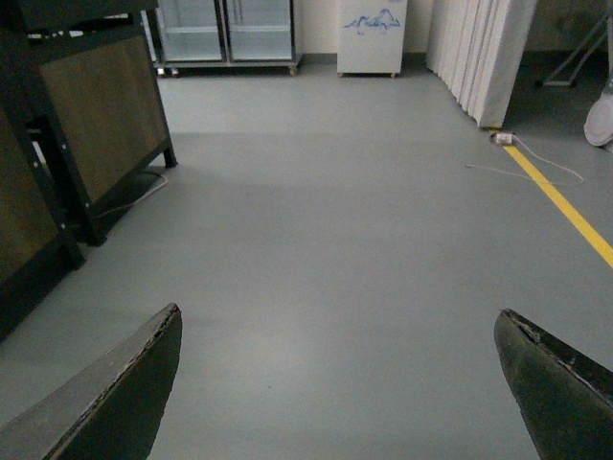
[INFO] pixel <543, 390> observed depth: 3 in
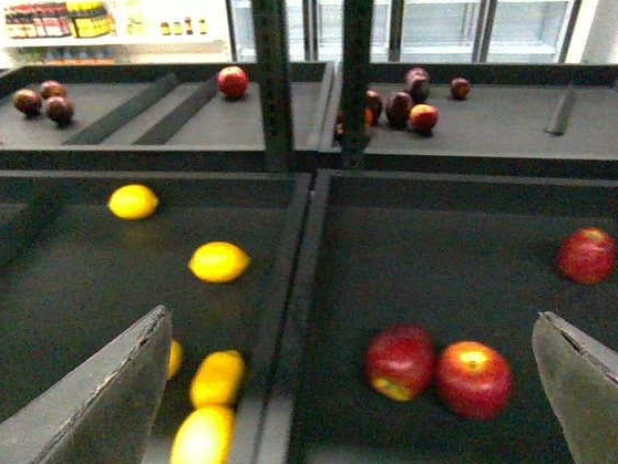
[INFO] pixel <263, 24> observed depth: 28 in
